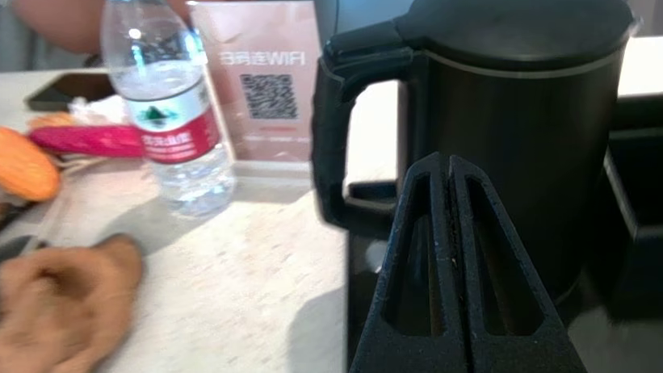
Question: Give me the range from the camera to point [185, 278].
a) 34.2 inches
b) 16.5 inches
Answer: b

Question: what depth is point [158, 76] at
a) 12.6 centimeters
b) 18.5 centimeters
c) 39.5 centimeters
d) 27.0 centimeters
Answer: c

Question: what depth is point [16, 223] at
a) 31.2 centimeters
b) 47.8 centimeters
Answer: b

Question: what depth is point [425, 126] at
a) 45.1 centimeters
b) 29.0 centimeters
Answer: b

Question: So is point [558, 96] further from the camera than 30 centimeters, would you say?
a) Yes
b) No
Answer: b

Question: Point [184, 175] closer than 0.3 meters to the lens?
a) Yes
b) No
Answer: b

